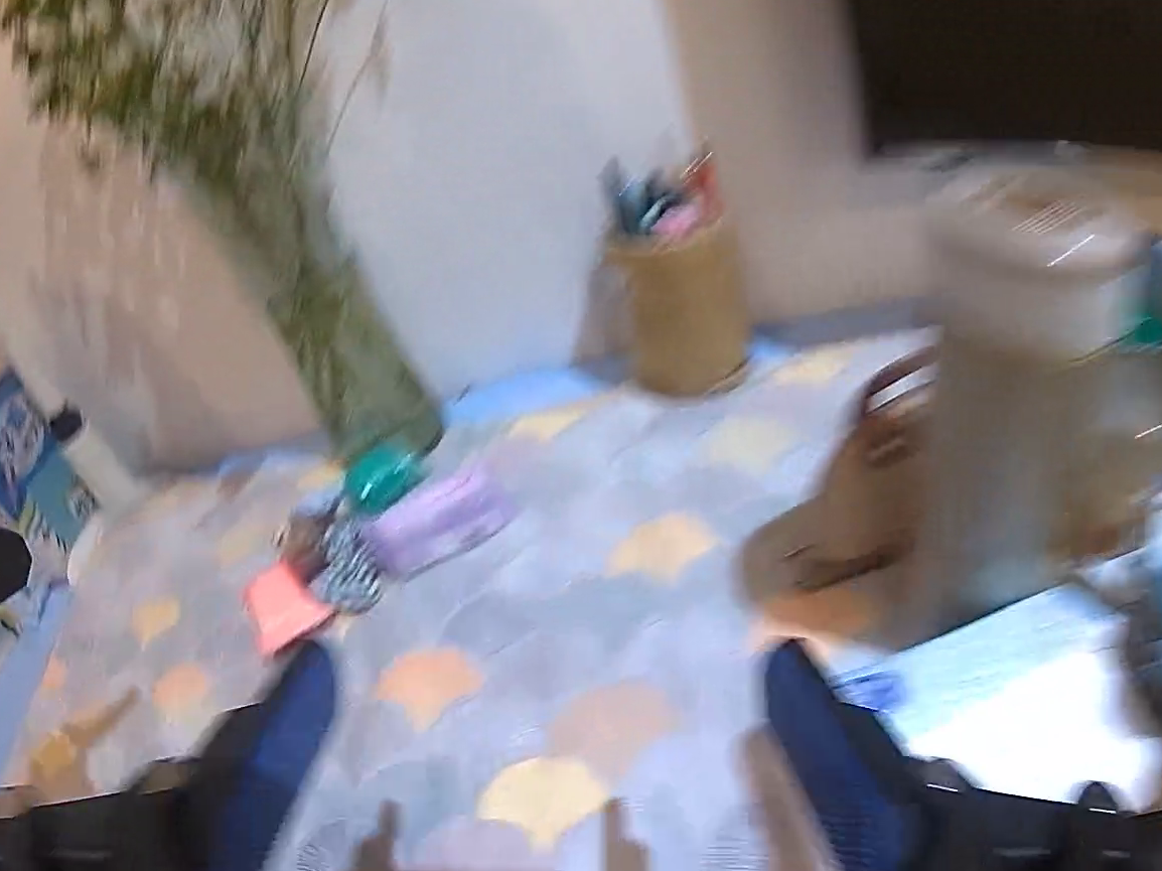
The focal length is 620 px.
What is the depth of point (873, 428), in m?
0.250
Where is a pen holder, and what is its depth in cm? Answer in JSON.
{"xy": [687, 299], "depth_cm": 37.7}
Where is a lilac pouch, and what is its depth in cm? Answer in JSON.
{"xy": [463, 509], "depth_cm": 36.2}
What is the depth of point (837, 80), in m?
0.344
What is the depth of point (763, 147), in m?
0.387
